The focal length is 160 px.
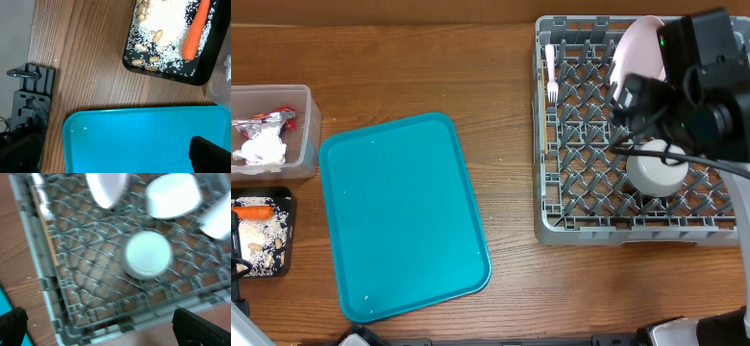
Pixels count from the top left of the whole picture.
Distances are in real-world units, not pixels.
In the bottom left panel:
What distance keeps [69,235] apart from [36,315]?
24.4cm

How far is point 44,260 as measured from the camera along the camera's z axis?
0.368 meters

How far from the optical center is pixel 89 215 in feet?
1.410

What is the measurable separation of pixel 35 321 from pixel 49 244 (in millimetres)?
220

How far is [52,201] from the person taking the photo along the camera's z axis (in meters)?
0.426

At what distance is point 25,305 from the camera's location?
0.419 m

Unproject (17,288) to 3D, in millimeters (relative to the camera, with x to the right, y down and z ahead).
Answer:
(-284, 84, 422)

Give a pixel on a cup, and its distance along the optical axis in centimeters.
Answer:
(229, 212), 38.3 centimeters

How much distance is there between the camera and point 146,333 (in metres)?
0.421

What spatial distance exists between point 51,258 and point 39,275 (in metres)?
0.085

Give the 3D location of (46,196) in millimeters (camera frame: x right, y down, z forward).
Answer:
(-192, -175, 415)

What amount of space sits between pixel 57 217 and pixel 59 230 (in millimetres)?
45

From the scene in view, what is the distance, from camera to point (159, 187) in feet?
1.144

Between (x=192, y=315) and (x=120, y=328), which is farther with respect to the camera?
(x=120, y=328)

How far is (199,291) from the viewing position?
427 mm

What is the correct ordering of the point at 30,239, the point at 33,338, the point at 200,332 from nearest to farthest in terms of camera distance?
the point at 200,332, the point at 30,239, the point at 33,338

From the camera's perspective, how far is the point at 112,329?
35.0 cm

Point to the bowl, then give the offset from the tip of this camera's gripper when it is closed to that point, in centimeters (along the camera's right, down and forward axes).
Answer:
[148, 255], offset (7.9, -4.3, 24.7)

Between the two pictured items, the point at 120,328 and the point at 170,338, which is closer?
the point at 120,328
